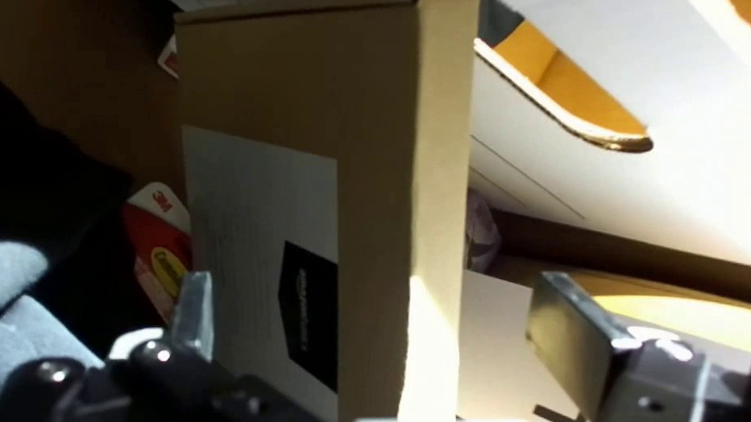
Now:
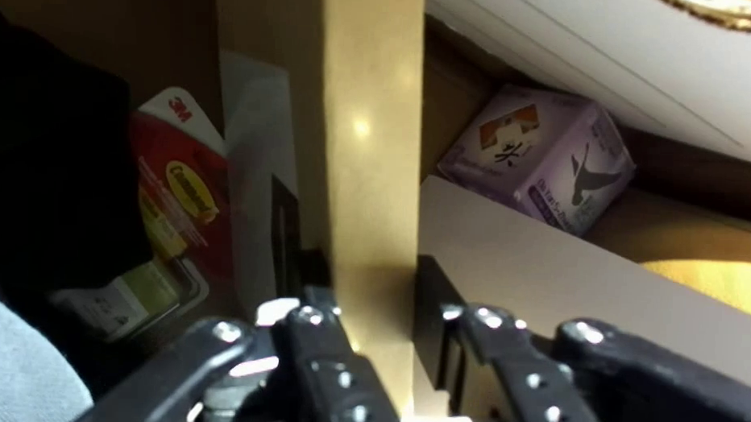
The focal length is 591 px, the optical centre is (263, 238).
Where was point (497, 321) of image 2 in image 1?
moved
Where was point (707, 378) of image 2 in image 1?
on the gripper
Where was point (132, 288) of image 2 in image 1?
hidden
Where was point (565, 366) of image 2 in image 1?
on the gripper
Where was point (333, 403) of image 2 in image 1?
on the gripper
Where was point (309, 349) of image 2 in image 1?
on the gripper
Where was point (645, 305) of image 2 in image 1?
hidden
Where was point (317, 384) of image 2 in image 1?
on the gripper
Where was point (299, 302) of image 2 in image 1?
moved
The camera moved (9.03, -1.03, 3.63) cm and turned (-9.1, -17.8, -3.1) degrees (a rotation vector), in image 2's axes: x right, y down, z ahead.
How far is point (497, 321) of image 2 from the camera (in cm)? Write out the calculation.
In image 1: it moved, so can't triangulate
Depth ≈ 12.7 cm
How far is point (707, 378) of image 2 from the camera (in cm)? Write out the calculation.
In image 1: it moves with the camera, so can't triangulate
Depth ≈ 10.7 cm
